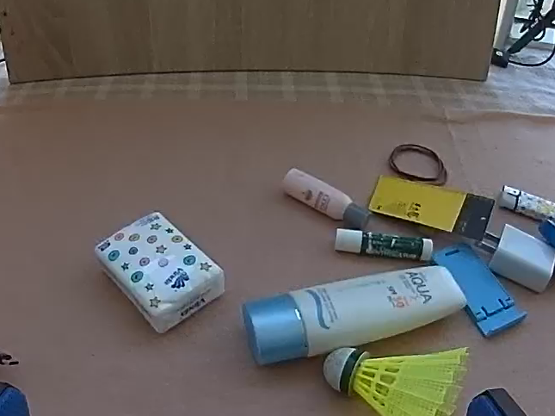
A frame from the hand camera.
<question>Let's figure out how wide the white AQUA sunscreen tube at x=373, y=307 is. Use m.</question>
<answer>0.041 m</answer>
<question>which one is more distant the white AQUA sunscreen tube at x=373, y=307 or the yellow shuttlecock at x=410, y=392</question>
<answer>the white AQUA sunscreen tube</answer>
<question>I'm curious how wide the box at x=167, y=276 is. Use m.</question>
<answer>0.054 m</answer>
